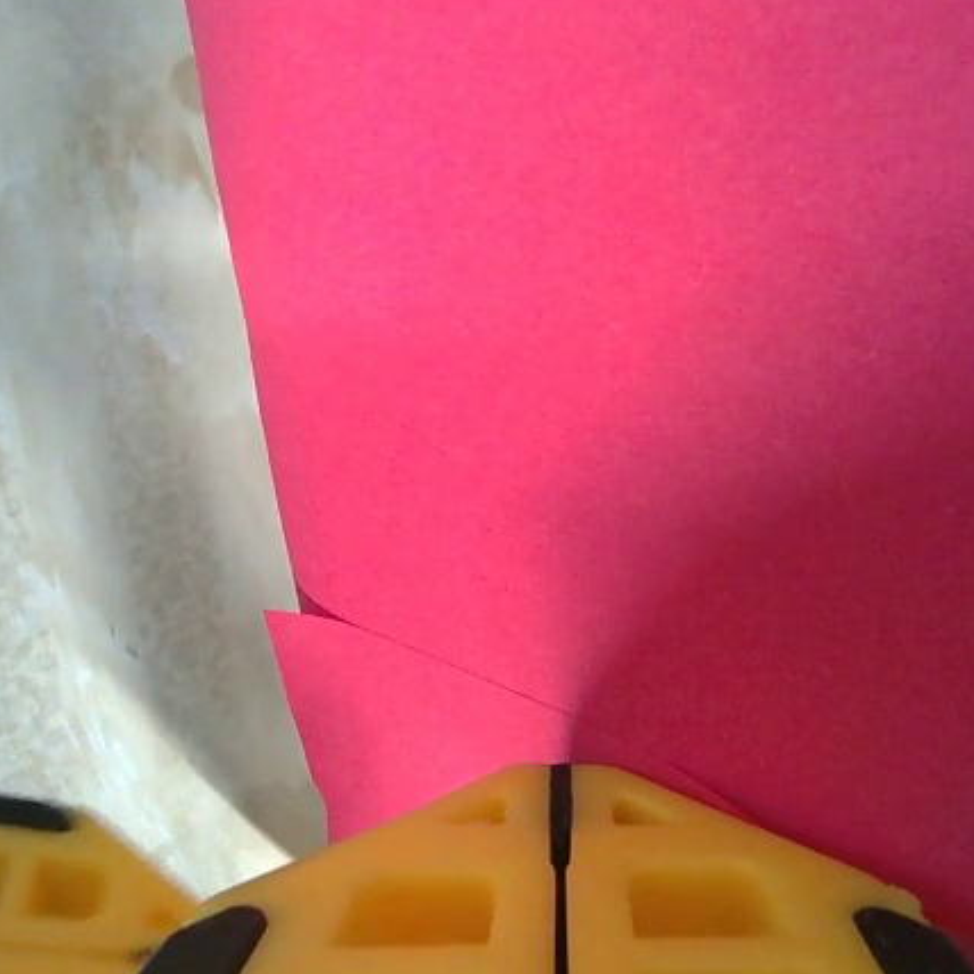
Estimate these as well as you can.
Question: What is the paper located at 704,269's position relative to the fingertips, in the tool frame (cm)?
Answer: right 1.0, up 5.7, forward 0.0

